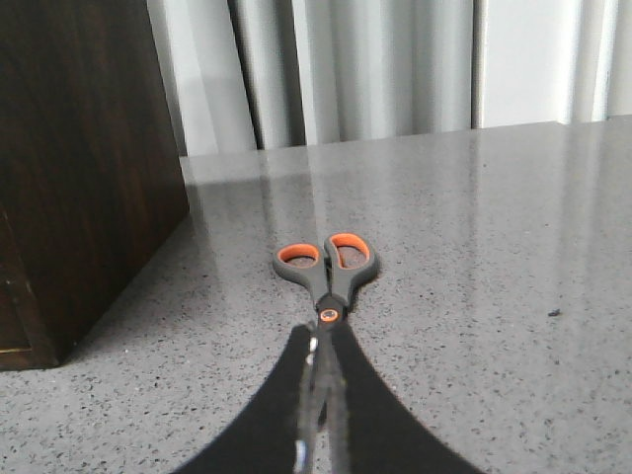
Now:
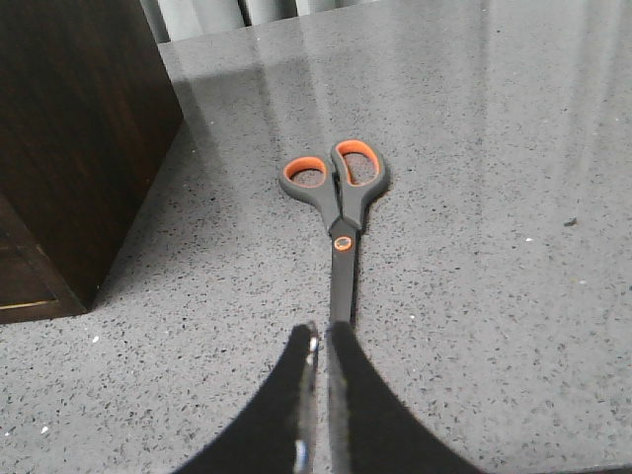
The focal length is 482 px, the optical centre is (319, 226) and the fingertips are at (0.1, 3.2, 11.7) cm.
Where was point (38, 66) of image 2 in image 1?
[68, 127]
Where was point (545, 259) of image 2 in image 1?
[530, 343]
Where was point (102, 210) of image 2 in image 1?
[96, 269]
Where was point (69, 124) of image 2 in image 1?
[84, 183]
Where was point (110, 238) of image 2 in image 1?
[98, 295]
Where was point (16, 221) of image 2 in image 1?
[13, 252]
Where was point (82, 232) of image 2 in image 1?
[72, 284]
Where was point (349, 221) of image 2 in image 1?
[337, 298]
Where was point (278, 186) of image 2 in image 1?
[271, 268]
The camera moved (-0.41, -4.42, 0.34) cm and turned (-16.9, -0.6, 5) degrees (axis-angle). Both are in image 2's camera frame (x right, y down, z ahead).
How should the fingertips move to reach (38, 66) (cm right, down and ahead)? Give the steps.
Match in image 1: (68, 127)
Lens distortion: small
With the camera's turn undone = (68, 127) rotated by (16.9, 0.6, -5) degrees = (33, -9)
Shift in y = -9 - 66 = -75 px
Pixels from centre = -9 - 226 = -235 px
Depth = (focal length · move down - pixels from centre · move ahead) / shift = (482 · (-4.42) - (-235) · 0.34) / (-75) = (-2130.44 - (-79.9)) / (-75) = -2050.54 / (-75) = 27.3 cm
Right of the camera = (x - centre x) · depth / focal length = (38 - 319) · 27.3 / 482 = -15.9 cm
Down from the camera = (y - centre y) · depth / focal length = (66 - 226) · 27.3 / 482 = -9.1 cm
From the fingertips = (right, down, depth) - fingertips = (-15.9, -9.1, 27.3) - (0.1, 3.2, 11.7) = (-16.0, -12.3, 15.6) cm
Would closing now pinch that exact spot? no
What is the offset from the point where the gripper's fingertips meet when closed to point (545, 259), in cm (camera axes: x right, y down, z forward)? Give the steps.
Match in image 1: (530, 343)
Lens distortion: small
With the camera's turn undone = (530, 343) rotated by (16.9, 0.6, -5) degrees = (535, 180)
Shift in y = 180 - 259 = -79 px
Pixels from centre = 180 - 226 = -46 px
Depth = (focal length · move down - pixels from centre · move ahead) / shift = (482 · (-4.42) - (-46) · 0.34) / (-79) = (-2130.44 - (-15.64)) / (-79) = -2114.8 / (-79) = 26.8 cm
Right of the camera = (x - centre x) · depth / focal length = (545 - 319) · 26.8 / 482 = 12.6 cm
Down from the camera = (y - centre y) · depth / focal length = (259 - 226) · 26.8 / 482 = 1.8 cm
From the fingertips = (right, down, depth) - fingertips = (12.6, 1.8, 26.8) - (0.1, 3.2, 11.7) = (12.5, -1.4, 15.1) cm
Would closing now pinch that exact spot? no
